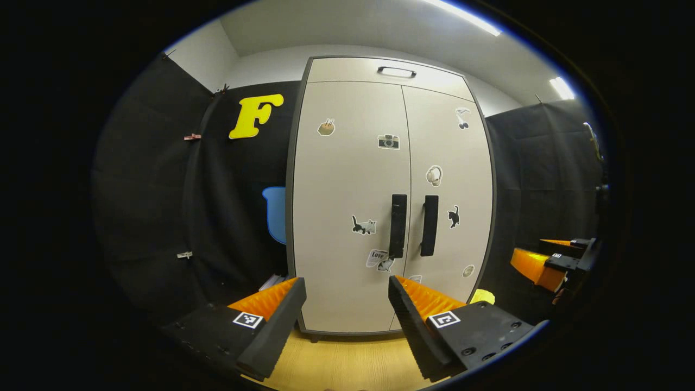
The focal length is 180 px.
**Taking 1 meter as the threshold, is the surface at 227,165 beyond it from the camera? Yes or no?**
no

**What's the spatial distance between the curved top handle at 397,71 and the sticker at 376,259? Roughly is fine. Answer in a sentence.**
The straight-line distance between the curved top handle at 397,71 and the sticker at 376,259 is 56 centimeters.

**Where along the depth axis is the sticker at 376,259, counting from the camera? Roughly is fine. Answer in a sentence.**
The z-distance from the camera to the sticker at 376,259 is 35 centimeters.

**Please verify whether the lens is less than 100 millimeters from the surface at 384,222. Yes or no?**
no

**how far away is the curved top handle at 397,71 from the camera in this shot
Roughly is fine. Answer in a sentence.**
From the lens, the curved top handle at 397,71 is about 35 centimeters away.

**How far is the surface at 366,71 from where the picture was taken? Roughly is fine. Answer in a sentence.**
In camera coordinates, the surface at 366,71 has a depth of 35 centimeters.

